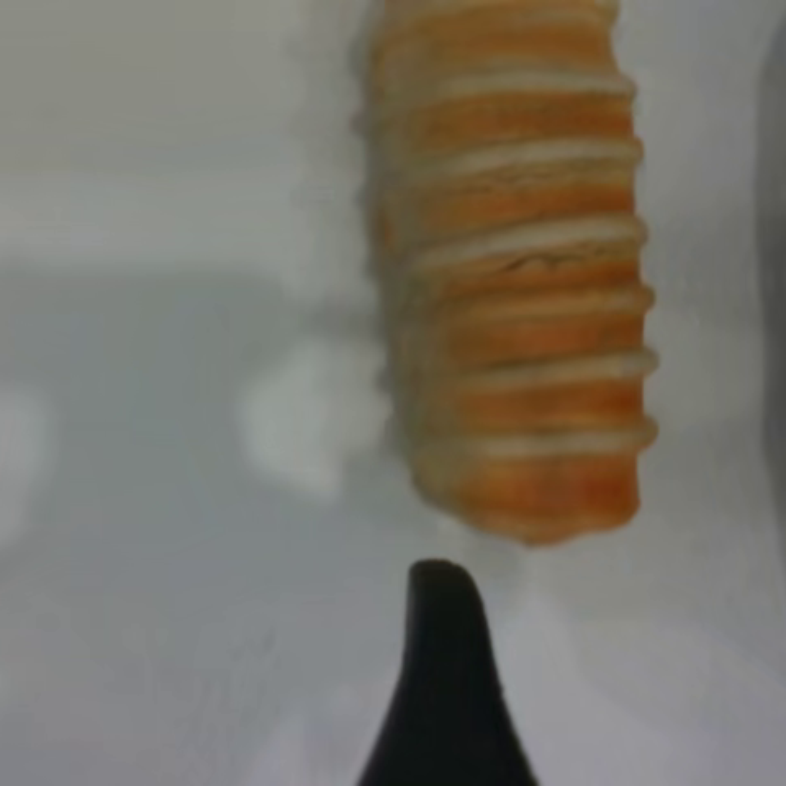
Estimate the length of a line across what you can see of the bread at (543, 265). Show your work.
Physical size ≈ 6.4 cm
Endpoints: (381, 278), (637, 258)
Apparent size = √((637 - 381)² + (278 - 258)²) = 257 px
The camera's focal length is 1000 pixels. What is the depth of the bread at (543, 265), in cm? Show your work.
Distance from the camera = focal length · physical size / apparent size = 1000 · 6.4 / 257 = 24.9 cm
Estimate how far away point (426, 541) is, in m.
0.27
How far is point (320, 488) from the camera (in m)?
0.27
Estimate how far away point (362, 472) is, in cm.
26.9
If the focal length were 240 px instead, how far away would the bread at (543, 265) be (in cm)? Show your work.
Distance from the camera = focal length · physical size / apparent size = 240 · 6.4 / 257 = 6.0 cm
